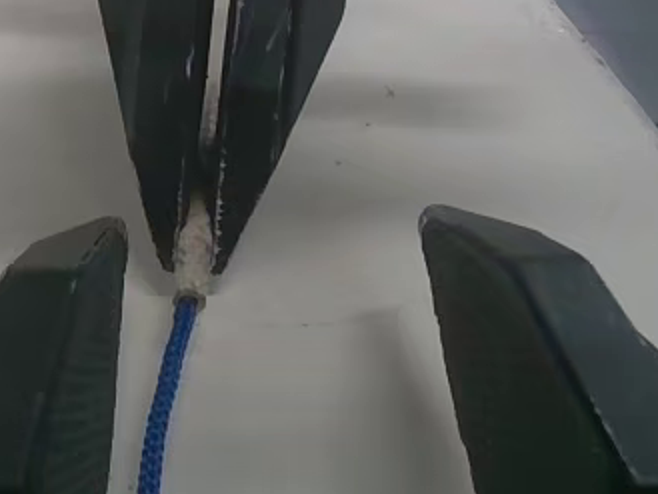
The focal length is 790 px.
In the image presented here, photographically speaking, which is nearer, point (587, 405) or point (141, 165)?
point (587, 405)

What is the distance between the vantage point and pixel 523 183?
5.50 inches

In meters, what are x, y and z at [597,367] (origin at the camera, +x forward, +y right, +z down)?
(0.067, 0.021, 0.009)

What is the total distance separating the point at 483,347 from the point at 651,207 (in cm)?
7.5

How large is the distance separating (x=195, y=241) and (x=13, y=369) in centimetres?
4.7

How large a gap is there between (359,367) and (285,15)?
0.047 metres

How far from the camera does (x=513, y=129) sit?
15.0cm

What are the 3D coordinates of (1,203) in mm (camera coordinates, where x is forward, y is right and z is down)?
(112, -49, -6)

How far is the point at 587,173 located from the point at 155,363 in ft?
0.279

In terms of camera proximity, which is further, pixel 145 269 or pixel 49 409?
pixel 145 269

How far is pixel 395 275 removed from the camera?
0.388ft

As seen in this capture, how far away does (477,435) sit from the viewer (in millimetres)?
84

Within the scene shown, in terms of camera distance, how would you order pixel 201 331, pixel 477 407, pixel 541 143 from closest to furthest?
pixel 477 407
pixel 201 331
pixel 541 143

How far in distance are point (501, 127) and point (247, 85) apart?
0.063 metres

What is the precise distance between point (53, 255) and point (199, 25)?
42mm

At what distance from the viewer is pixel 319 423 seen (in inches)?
4.00

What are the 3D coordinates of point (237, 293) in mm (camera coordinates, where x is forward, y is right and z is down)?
(110, -13, 6)

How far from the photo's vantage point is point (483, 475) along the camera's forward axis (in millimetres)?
83

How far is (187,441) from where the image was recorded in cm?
9.6

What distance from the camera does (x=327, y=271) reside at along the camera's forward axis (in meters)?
0.116

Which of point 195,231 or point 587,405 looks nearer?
point 587,405

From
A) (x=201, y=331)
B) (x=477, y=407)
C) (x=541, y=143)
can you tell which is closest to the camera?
(x=477, y=407)

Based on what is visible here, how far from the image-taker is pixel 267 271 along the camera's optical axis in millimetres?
113
